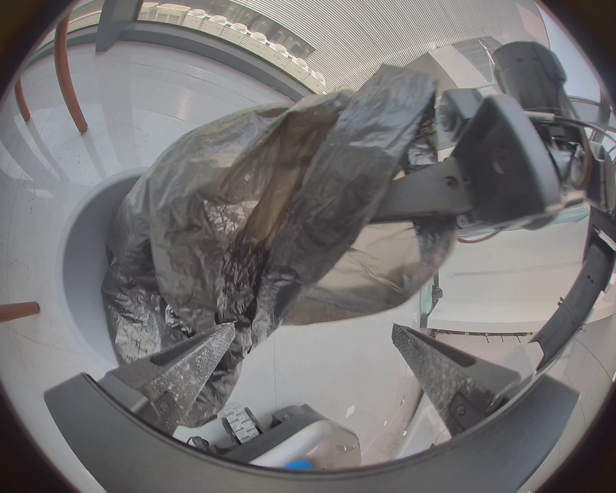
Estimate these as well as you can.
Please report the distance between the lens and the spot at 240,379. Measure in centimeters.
37
